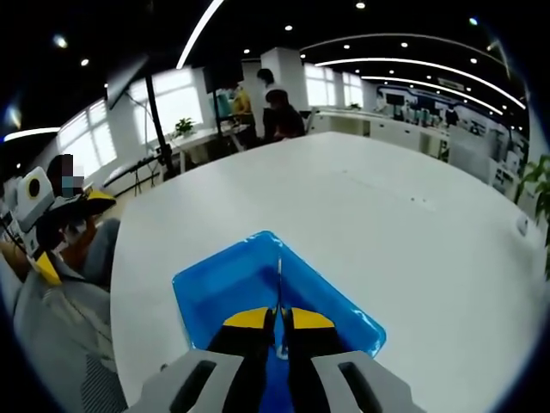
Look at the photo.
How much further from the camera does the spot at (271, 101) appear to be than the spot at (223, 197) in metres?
Compared with the spot at (223, 197), the spot at (271, 101) is farther from the lens by 1.21 metres.

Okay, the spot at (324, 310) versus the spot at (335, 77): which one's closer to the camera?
Of the spot at (335, 77) and the spot at (324, 310), the one nearer the lens is the spot at (324, 310).

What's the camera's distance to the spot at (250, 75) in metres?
The camera sees the spot at (250, 75) at a depth of 3.40 metres.

